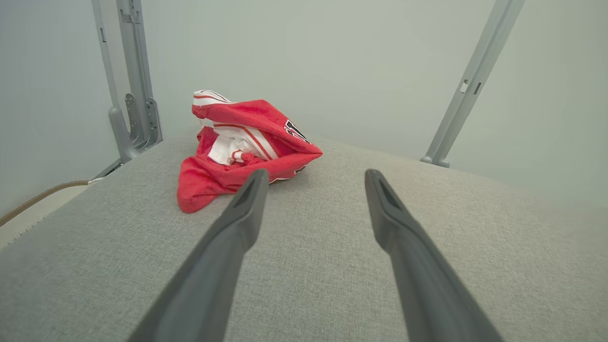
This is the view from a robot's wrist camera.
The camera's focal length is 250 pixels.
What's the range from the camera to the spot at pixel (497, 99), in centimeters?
64 cm
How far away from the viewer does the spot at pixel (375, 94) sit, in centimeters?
68 cm
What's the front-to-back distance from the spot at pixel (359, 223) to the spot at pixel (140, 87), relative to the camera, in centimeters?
43 cm
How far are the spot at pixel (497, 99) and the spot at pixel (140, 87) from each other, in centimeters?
103 cm
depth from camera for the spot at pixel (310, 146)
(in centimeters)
29 cm
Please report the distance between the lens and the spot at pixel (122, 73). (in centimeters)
65 cm
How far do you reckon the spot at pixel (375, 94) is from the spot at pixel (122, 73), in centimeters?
70 cm
